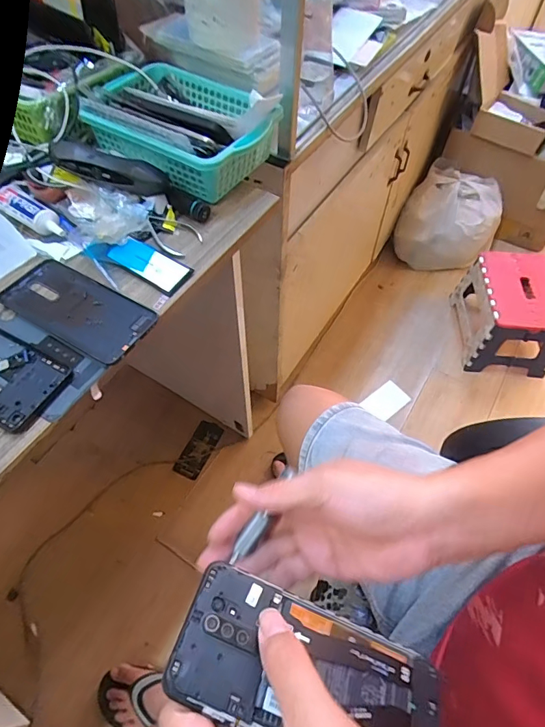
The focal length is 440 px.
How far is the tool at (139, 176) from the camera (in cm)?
52.5
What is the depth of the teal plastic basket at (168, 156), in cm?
57.6
